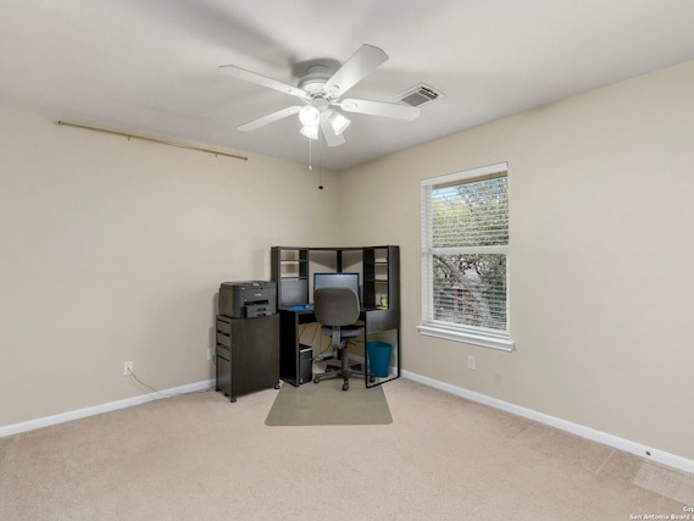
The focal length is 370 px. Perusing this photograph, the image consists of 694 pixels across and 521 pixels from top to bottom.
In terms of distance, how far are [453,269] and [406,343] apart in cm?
95

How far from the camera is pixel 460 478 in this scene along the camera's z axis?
2.16m

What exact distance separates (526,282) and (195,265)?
2984 millimetres

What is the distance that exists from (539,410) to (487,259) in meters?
1.28

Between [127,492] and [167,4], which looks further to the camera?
[127,492]

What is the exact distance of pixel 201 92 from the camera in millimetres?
2552

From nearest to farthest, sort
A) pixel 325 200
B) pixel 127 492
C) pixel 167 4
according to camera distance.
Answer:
1. pixel 167 4
2. pixel 127 492
3. pixel 325 200

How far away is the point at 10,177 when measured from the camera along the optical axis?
2710 millimetres

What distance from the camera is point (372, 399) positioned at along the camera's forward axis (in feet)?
11.0

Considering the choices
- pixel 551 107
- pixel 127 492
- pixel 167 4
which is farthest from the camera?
pixel 551 107

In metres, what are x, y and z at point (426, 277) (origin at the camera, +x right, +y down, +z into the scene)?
(0.81, 0.17, 3.83)

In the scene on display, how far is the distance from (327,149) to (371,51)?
233cm

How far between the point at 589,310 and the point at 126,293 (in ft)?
12.0

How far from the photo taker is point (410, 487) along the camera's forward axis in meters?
2.08

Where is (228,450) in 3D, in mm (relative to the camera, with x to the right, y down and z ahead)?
(-788, 1265, 2478)

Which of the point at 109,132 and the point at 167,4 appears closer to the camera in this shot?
the point at 167,4

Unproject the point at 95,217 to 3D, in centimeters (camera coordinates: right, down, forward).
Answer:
(-208, -36, 308)

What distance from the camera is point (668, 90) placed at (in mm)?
2285

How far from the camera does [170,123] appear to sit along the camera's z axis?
3.14m

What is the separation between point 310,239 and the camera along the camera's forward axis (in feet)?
15.0

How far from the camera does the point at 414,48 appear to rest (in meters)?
2.05

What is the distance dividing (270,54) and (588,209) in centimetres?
233
